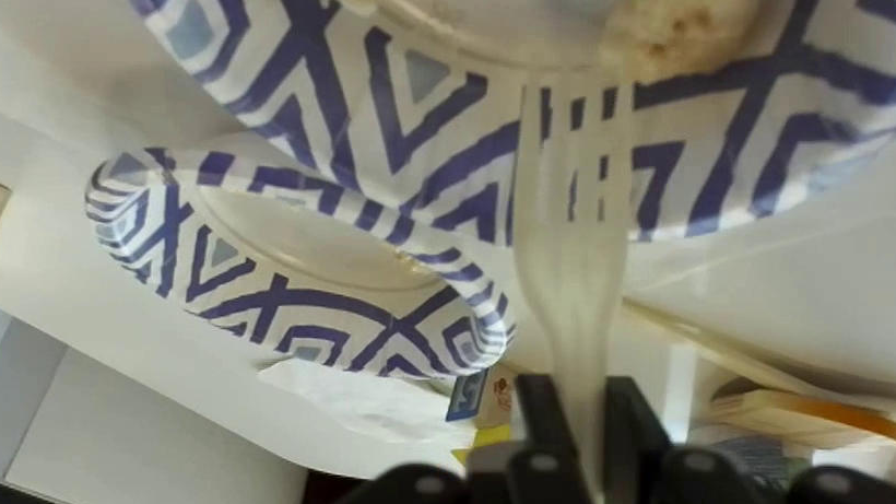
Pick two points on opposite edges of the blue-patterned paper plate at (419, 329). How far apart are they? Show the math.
Physical size ~ 14.3 cm
Opposite edges: (103, 165), (494, 362)
Apparent size = sqrt((494 - 103)**2 + (362 - 165)**2) = 438 px
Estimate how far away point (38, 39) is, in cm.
24.3
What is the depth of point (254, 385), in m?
0.563
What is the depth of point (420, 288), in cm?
31.9
